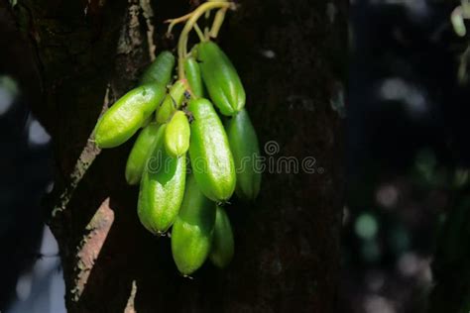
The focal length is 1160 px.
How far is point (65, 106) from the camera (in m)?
0.79
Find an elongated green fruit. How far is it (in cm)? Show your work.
Pixel: (161, 190)
Opposite edges: (154, 233), (162, 145)
Size in pixels = sqrt((162 - 154)^2 + (233 - 145)^2) = 88 px
Actual size: about 5.6 cm
Distance from the camera = focal length * actual size / size in pixels = 1160 * 5.6 / 88 = 73.8 cm
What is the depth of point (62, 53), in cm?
78.2
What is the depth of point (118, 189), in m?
0.78
